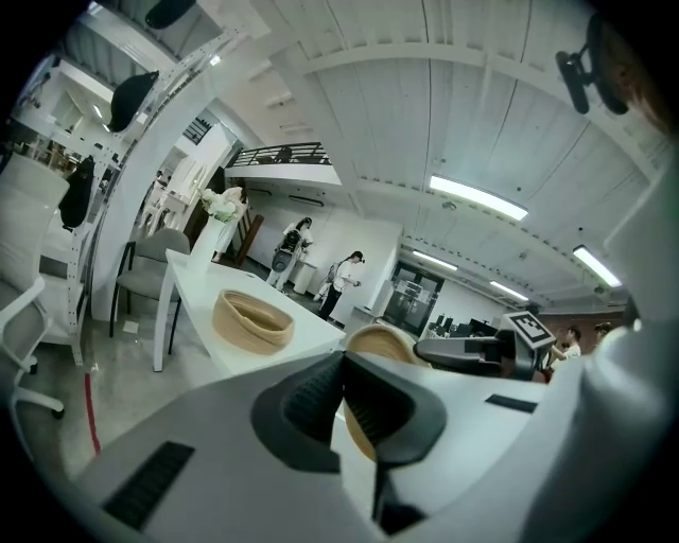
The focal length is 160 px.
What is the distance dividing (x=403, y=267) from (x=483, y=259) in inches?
91.61

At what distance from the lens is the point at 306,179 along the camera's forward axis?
319.2 cm

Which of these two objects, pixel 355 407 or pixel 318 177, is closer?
pixel 355 407

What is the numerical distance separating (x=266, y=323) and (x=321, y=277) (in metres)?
3.483

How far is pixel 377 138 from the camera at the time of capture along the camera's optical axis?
1708mm

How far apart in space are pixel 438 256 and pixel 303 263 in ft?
11.542

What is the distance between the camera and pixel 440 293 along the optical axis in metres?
4.448

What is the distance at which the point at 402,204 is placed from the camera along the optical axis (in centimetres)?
288.4

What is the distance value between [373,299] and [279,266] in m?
2.146

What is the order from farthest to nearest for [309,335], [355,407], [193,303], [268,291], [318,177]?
[318,177]
[268,291]
[309,335]
[193,303]
[355,407]

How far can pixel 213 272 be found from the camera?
664 millimetres

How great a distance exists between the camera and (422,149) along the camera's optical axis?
1545 millimetres

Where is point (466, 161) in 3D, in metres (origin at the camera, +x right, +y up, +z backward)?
(1.505, 1.309, -1.367)

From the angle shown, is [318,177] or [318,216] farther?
[318,216]

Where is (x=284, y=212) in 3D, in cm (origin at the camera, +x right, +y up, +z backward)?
(-166.1, 181.8, -458.1)

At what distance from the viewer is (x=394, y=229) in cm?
362.7

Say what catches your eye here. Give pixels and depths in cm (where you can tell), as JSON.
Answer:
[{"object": "lid", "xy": [371, 345], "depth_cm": 24.3}, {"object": "box", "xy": [251, 320]}]

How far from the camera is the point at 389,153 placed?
1862 millimetres
